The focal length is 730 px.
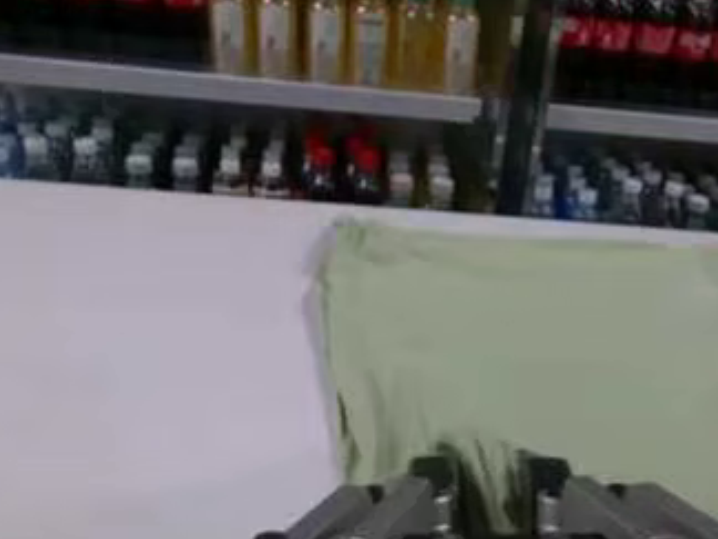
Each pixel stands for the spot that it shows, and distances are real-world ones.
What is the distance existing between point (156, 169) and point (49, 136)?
6.67 inches

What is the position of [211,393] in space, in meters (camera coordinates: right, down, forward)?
(-0.062, 0.054, 0.323)

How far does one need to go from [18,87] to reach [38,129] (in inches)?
5.85

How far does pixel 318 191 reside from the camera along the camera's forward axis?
1.25 metres

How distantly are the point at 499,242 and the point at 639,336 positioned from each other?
0.401ft

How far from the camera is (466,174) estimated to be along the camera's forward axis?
1.28m

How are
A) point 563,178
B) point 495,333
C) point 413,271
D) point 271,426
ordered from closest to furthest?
point 271,426, point 495,333, point 413,271, point 563,178

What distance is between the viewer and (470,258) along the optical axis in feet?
1.50

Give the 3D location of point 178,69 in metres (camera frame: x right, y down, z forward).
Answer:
(-0.272, -0.304, 1.166)

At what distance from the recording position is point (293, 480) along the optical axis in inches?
11.00

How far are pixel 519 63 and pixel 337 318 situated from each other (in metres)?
0.83

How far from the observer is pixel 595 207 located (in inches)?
51.99

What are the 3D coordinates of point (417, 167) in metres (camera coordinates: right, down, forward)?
(0.113, -0.189, 1.371)

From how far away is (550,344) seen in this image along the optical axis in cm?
37.8

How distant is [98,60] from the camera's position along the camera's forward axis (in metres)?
1.16

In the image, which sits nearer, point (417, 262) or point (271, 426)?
point (271, 426)

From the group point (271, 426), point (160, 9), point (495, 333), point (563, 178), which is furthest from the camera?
point (563, 178)

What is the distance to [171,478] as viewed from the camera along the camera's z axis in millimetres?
277

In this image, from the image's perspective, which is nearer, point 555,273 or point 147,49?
point 555,273

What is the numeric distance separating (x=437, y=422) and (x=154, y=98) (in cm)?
124.0

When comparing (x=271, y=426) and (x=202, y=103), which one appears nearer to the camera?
(x=271, y=426)

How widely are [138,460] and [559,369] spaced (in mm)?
198

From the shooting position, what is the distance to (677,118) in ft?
3.91
